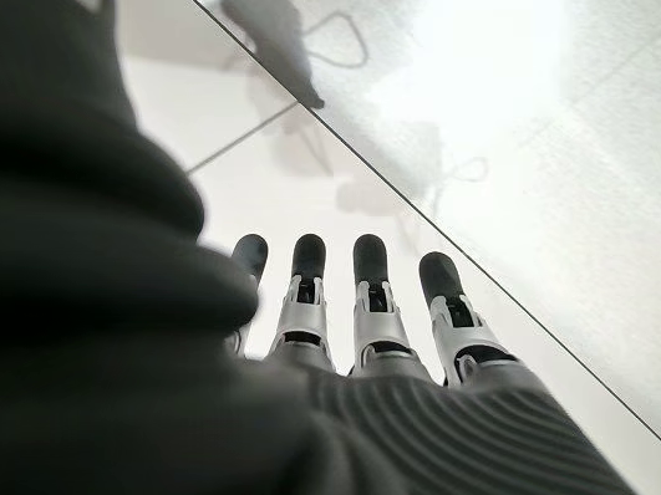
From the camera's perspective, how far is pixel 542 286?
642 mm

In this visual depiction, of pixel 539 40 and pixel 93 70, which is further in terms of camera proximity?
pixel 539 40

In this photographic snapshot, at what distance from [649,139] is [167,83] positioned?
615 millimetres

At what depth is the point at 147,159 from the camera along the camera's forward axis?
0.215 ft

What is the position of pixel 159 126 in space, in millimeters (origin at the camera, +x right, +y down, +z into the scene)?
(-129, -92, 269)

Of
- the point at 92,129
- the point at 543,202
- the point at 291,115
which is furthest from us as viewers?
the point at 543,202

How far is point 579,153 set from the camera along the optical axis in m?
0.548

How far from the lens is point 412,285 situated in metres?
0.401

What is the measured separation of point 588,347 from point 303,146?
612 mm

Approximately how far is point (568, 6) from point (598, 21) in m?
0.042

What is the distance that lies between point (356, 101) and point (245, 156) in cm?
28.7

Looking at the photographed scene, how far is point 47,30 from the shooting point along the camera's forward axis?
0.057 meters

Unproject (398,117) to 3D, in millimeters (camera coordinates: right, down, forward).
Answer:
(101, -194, 556)

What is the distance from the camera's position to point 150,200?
66 millimetres

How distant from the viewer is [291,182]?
0.354 meters

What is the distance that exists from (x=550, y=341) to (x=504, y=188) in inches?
10.15

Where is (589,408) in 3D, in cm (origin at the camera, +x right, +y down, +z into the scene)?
(35.4, 22.1, 54.0)

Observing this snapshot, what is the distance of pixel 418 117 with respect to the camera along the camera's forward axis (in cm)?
55.2

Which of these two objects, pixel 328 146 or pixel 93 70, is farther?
pixel 328 146

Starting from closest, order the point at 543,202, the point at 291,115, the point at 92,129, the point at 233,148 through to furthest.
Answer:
the point at 92,129
the point at 233,148
the point at 291,115
the point at 543,202

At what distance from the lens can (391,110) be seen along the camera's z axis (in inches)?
21.73

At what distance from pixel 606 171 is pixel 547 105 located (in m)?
0.132

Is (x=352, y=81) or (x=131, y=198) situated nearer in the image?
(x=131, y=198)
